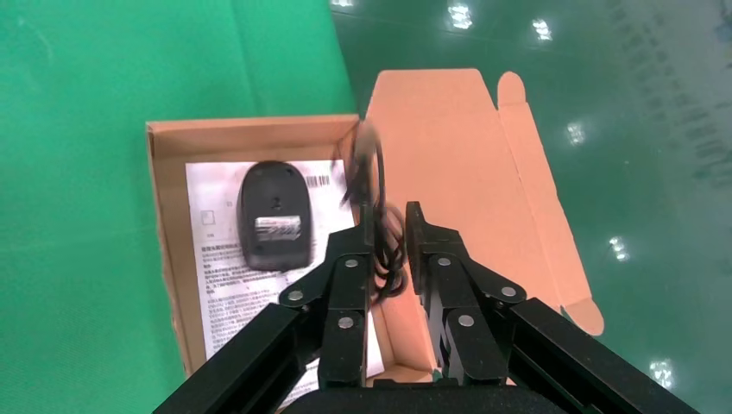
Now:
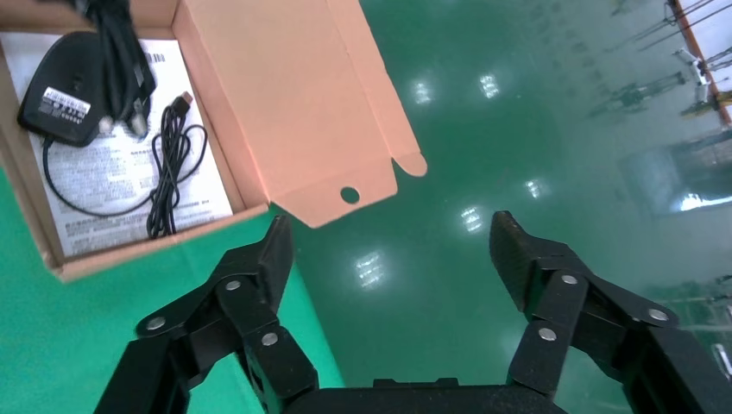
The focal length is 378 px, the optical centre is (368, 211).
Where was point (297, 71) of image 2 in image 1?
[471, 205]
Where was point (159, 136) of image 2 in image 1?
hidden
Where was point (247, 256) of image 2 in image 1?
on the gripper
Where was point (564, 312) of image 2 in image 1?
on the gripper
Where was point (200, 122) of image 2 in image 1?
hidden
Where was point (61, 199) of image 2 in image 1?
hidden
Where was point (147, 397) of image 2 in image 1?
on the gripper
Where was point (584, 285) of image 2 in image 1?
on the gripper
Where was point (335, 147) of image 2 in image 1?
hidden
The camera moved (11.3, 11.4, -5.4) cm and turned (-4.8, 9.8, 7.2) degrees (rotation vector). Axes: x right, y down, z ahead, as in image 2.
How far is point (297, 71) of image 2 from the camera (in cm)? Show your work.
Same point in image 1: (471, 205)
Lens distortion: small
With the camera's turn undone = (471, 205) rotated by (4.8, -9.8, -7.2) degrees = (401, 165)
Disparity in x = 401 - 297 = 104 px
Pixels from centre = 401 - 368 = 33 px
Depth = (focal length · move right - pixels from centre · move ahead) / disparity = (378 · 11.3 - 33 · (-5.4)) / 104 = (4271.4 - (-178.2)) / 104 = 4449.6 / 104 = 42.8 cm
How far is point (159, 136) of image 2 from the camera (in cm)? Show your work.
Same point in image 1: hidden, so can't triangulate
Depth by eye ≈ 37.5 cm
